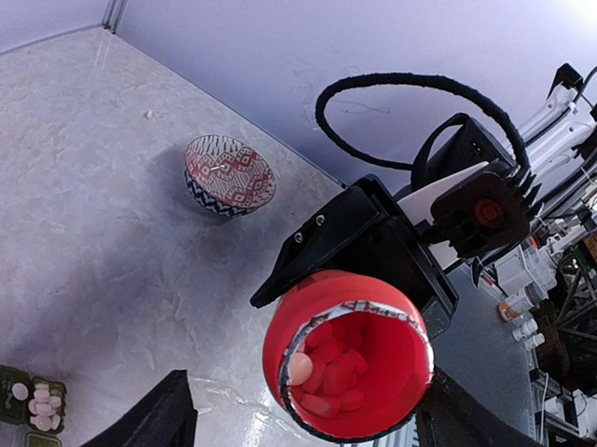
| the spot at [437, 386] distance from viewpoint | 7.7 cm. |
| camera-to-spot at [582, 272] distance | 266.5 cm. |
| straight-line distance the spot at [51, 33] to the spot at [562, 278] | 422.2 cm. |
| the spot at [48, 161] / the spot at [582, 272] distance | 419.6 cm. |
| spatial distance the spot at [437, 386] to the spot at [576, 314] | 383.5 cm. |
| the spot at [48, 161] depth value | 29.6 cm. |
| estimated depth of the spot at [51, 33] | 43.2 cm. |
| closer: the spot at [576, 314] or the spot at [86, 284] | The spot at [86, 284]. |
